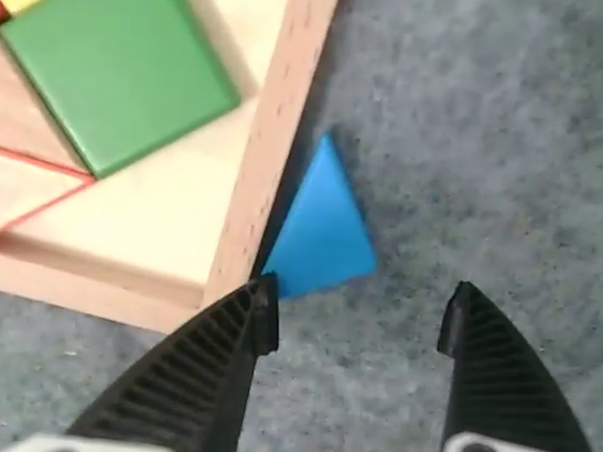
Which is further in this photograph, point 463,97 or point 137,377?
point 463,97

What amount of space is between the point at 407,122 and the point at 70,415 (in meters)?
0.118

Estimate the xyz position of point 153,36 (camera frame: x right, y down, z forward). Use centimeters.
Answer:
(-3.0, -3.8, 9.9)

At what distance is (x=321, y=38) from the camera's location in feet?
0.335

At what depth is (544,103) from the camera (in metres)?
0.115

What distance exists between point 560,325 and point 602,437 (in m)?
0.040

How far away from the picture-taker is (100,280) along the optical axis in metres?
0.118

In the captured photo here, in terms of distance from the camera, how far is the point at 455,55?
111 mm

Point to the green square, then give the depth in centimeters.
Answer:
(119,57), 10.0 centimeters

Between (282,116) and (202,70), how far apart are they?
0.019m

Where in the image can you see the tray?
(284,125)

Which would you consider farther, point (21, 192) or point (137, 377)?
point (21, 192)

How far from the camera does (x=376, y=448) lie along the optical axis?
14.5 centimetres

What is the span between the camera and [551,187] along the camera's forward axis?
122 millimetres

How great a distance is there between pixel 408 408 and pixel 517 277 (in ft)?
0.154

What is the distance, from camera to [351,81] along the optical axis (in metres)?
0.113

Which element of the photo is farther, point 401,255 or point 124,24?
point 401,255

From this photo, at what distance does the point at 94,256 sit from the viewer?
0.402ft

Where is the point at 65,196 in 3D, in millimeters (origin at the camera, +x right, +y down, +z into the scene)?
(-53, -7, 113)
